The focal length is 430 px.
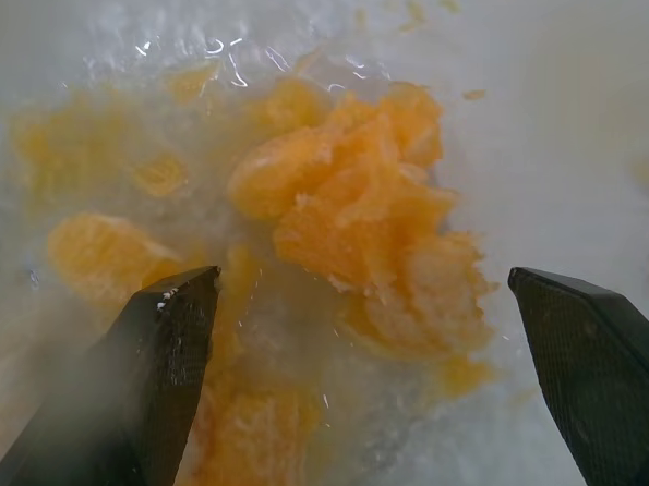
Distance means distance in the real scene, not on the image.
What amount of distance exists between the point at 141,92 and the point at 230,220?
40 millimetres

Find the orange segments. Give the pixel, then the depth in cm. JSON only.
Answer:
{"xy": [361, 219], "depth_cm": 8.6}

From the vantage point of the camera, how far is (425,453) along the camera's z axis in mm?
108

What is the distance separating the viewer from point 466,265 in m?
0.09

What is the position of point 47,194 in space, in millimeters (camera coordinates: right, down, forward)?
(-67, -12, 104)

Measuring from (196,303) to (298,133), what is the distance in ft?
0.14

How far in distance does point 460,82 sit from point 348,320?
0.07 m

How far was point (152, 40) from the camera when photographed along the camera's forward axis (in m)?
0.11

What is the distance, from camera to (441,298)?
9.0 centimetres

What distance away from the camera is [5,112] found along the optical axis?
104 mm

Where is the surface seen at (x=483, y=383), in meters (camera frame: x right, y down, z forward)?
(0.041, 0.036, 0.108)

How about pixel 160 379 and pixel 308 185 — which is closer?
pixel 160 379

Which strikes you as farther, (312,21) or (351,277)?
(312,21)

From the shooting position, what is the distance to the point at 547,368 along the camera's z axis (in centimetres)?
8.6

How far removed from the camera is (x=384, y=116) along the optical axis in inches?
3.75

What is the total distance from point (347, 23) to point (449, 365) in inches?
3.71

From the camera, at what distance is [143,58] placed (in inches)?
4.27
